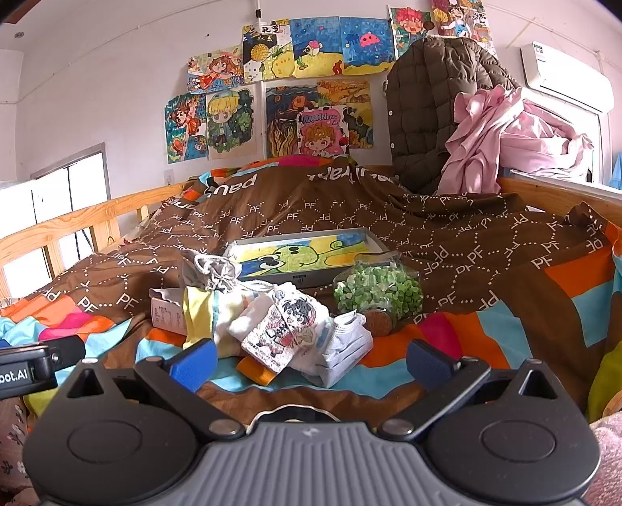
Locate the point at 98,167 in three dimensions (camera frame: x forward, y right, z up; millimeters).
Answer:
(1476, -1355, 566)

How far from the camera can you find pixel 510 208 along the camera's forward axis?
20.40 inches

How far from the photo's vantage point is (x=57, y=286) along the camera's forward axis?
368 millimetres

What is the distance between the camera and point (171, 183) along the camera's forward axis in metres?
1.48

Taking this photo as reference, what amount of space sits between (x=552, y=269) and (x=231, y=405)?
1.358 feet

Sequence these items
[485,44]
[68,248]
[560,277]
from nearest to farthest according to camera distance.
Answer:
1. [560,277]
2. [485,44]
3. [68,248]

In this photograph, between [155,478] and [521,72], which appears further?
[521,72]

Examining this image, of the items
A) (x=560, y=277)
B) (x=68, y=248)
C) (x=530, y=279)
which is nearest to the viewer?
(x=560, y=277)

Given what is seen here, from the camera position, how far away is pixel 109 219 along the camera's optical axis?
0.75 m

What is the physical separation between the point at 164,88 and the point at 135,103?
0.703 feet

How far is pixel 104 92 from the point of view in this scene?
4.343 ft

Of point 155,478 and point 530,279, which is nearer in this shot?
point 155,478

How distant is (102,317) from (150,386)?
0.43 meters

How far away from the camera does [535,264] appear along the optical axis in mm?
308

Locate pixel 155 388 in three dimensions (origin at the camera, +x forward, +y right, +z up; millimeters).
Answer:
(66, -42, -36)

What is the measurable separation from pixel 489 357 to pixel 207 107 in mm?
1586

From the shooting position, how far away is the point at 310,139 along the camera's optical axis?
1.39 m

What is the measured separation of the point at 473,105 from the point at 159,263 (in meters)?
0.90

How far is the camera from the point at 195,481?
37 mm

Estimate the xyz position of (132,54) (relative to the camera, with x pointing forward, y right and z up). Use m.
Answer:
(1.249, -1.080, 1.233)

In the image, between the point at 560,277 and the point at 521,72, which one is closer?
the point at 560,277

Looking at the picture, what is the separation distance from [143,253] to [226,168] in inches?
34.87

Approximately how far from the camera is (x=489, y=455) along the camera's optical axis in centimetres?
3.9
